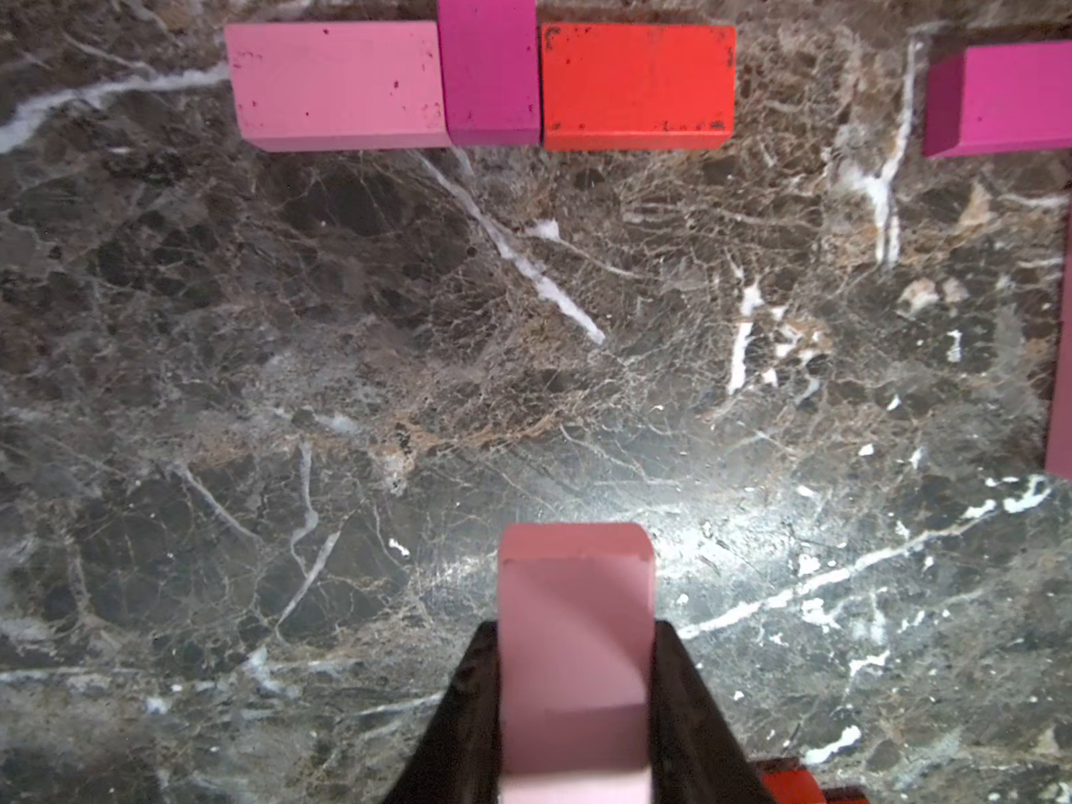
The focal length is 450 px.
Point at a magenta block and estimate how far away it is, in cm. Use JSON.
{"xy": [487, 29], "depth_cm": 13.6}
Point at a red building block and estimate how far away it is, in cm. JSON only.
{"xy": [638, 85], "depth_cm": 14.1}
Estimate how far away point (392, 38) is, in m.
0.135
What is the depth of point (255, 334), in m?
0.157
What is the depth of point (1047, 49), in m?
0.147
